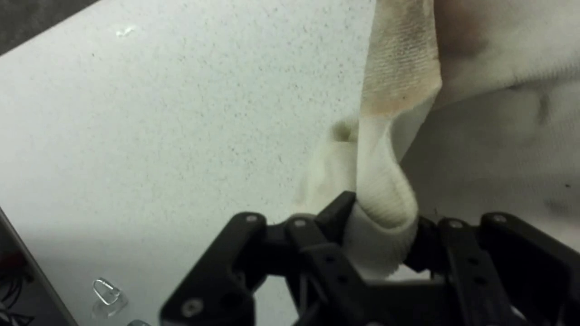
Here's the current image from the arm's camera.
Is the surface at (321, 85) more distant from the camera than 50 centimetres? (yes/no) No.
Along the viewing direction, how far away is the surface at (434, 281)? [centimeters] Roughly 8.8 centimetres.
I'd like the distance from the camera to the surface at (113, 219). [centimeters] Roughly 46.8 centimetres.
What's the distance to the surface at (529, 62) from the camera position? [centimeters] Roughly 19.7 centimetres.
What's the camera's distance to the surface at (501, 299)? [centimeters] Roughly 7.8 centimetres.
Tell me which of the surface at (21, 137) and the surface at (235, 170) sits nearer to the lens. The surface at (235, 170).
